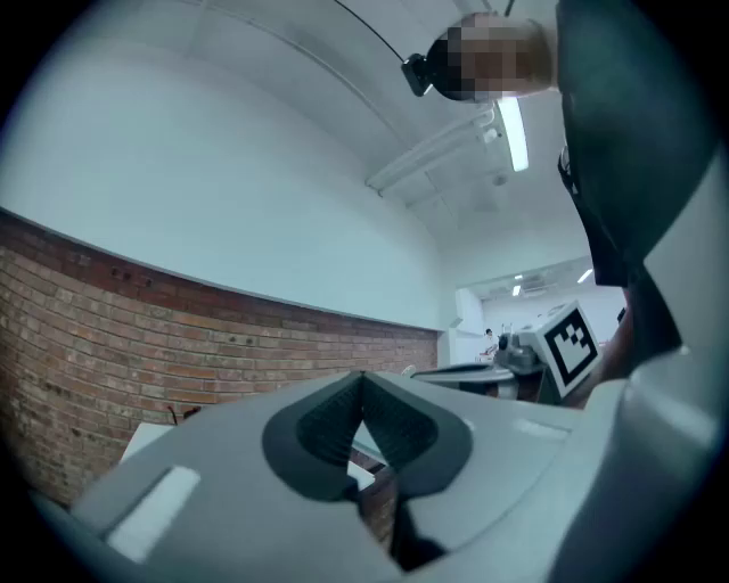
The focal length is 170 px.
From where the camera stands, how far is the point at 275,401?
0.063 meters

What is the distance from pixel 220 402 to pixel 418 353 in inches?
72.70

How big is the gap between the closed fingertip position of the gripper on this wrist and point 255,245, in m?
0.814

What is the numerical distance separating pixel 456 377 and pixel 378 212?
5.496ft

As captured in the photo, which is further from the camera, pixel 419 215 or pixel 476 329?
pixel 476 329

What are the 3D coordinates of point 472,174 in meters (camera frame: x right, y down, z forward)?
(1.328, -1.404, 1.636)

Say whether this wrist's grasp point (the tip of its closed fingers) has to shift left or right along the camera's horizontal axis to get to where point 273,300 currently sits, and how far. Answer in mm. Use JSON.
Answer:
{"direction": "left", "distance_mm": 428}

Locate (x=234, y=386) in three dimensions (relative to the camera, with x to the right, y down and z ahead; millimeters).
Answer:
(-581, 437, 613)

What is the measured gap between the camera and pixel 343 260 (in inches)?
43.33

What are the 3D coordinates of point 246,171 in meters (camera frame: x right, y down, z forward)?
(-0.609, -0.631, 0.697)

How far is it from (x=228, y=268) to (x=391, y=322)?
1176 mm

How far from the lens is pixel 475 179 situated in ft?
5.331

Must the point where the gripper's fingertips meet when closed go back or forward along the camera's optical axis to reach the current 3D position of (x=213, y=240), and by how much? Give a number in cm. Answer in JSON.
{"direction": "forward", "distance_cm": 45.4}

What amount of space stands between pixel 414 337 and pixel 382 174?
5.695 ft

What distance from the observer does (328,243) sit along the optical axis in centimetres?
103.6

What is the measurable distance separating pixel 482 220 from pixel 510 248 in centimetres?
68.4

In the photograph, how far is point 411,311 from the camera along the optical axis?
65.03 inches

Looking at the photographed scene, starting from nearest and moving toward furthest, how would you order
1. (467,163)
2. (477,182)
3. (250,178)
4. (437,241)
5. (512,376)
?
1. (512,376)
2. (250,178)
3. (467,163)
4. (477,182)
5. (437,241)

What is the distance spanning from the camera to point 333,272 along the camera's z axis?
101.6cm

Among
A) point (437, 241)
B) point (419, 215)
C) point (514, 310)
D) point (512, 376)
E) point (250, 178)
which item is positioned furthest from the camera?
point (514, 310)

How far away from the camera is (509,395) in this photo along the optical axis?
0.377ft

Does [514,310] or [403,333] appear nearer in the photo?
[403,333]

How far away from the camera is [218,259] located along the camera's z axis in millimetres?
572

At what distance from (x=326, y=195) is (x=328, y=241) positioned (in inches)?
14.82

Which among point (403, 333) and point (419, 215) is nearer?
point (403, 333)

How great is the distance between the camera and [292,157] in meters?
0.936

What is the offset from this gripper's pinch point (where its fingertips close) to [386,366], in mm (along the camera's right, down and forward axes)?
(204, 603, 1302)
